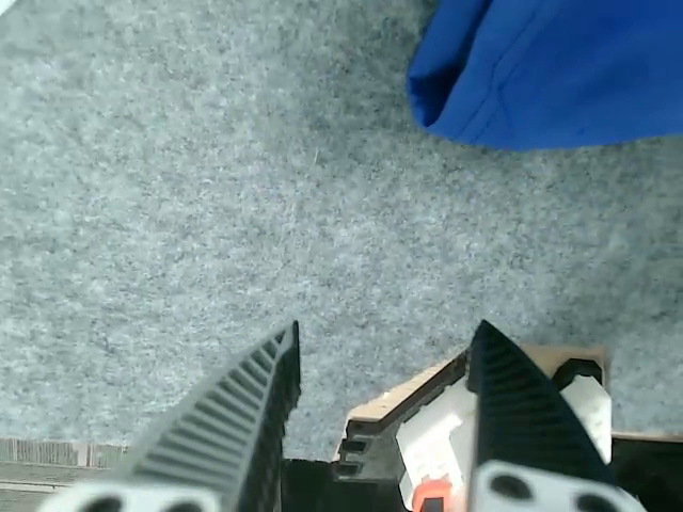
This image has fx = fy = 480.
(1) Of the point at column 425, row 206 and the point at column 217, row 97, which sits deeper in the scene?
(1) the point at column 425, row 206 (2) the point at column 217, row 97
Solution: 1
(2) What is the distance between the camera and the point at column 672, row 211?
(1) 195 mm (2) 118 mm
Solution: 1
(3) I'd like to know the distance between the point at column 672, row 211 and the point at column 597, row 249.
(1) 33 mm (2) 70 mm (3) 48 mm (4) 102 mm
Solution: 1
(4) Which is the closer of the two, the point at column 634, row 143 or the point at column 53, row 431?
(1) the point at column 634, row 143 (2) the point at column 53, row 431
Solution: 1
